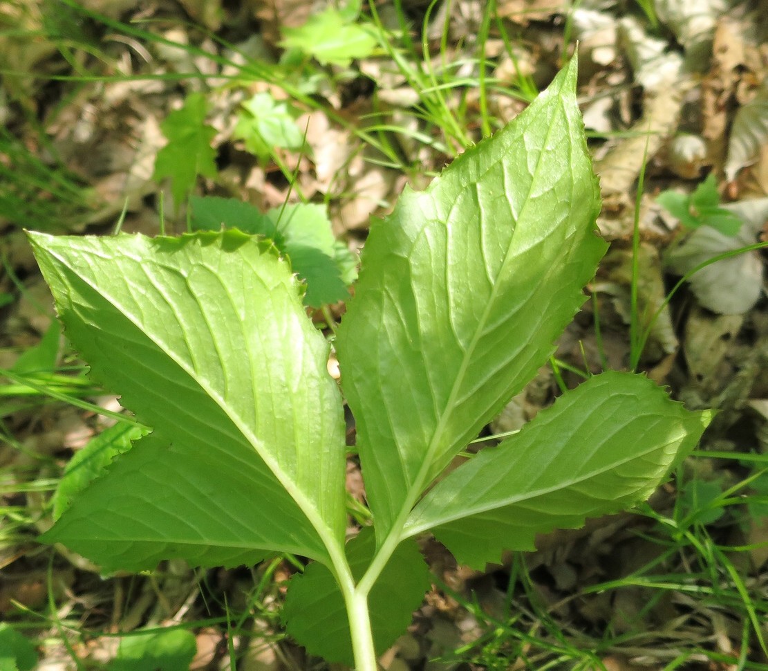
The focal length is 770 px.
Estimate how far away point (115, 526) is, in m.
0.199
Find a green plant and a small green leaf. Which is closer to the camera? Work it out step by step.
Green plant: at (700, 207), depth ≈ 29.1 cm
Small green leaf: at (465, 297), depth ≈ 18.8 cm
Depths: 18.8 < 29.1
Closer: small green leaf
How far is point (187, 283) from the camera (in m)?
0.185
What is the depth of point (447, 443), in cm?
19.2
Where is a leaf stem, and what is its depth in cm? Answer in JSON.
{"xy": [361, 631], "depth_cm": 18.5}
